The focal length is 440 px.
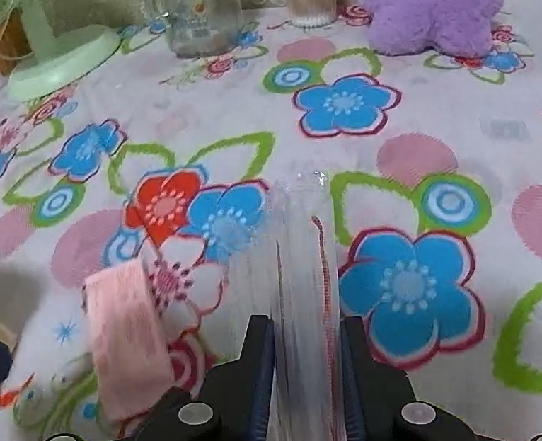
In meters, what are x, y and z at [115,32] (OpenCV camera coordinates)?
(-0.213, -0.250, 0.523)

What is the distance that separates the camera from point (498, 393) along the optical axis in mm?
161

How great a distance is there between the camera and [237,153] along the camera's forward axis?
304 millimetres

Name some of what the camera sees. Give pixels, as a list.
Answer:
- clear plastic pack [300,272]

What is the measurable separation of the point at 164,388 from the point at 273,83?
269 mm

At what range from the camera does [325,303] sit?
0.115 m

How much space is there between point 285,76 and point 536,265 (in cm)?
26.1

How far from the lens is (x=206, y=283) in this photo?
0.762 ft

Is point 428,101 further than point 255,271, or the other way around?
point 428,101

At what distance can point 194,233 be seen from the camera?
0.849 feet

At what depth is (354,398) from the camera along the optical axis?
0.085 m

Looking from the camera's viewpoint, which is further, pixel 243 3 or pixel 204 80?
pixel 243 3

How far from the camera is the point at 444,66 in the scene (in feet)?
1.137

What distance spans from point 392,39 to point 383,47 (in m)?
0.012

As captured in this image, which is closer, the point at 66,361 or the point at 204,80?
the point at 66,361

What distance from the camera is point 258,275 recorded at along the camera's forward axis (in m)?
0.134

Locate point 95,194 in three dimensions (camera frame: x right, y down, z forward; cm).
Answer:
(-13.0, -1.9, 30.5)

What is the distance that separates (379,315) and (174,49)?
1.181 ft
